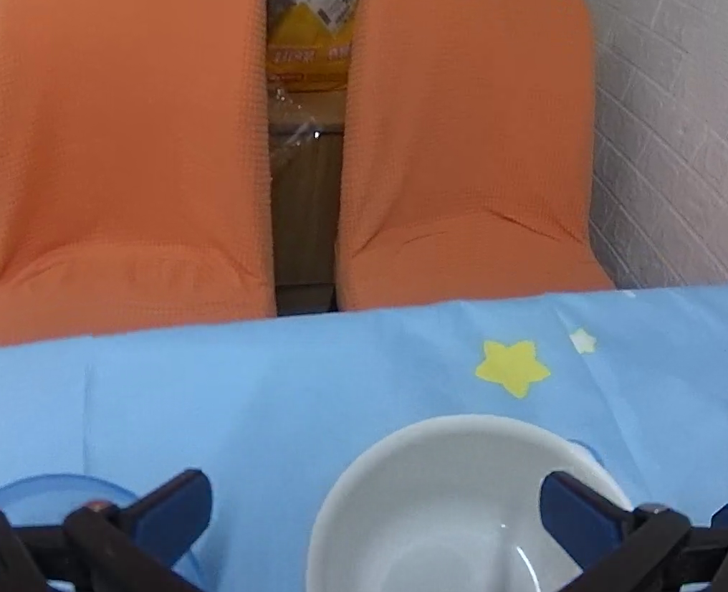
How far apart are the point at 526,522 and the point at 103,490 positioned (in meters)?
0.15

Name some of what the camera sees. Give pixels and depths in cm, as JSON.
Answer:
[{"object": "blue star-print tablecloth", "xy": [297, 394], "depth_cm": 22.5}, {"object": "pale blue bowl", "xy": [46, 502], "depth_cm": 14.1}, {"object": "white bowl", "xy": [425, 516], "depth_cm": 17.8}]

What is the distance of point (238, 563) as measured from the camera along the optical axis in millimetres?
170

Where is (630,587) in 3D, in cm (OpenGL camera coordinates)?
(4.0, -4.3, -6.4)

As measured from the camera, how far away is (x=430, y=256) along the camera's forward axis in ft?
2.24

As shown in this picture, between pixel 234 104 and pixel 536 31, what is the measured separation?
403mm

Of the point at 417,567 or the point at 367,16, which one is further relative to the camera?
the point at 367,16

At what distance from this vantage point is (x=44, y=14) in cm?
44.9

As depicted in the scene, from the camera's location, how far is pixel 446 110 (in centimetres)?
64.1

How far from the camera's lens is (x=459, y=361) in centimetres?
25.1

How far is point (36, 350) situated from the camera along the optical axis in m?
0.22

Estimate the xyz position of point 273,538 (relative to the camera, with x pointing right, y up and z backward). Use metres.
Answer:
(-0.034, -0.088, -0.179)

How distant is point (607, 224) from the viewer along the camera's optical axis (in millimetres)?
873

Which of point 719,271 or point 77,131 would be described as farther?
point 719,271

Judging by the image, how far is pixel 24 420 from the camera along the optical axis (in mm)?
193

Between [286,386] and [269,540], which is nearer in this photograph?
[269,540]

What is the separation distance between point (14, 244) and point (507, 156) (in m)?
0.65

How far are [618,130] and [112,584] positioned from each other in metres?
0.95
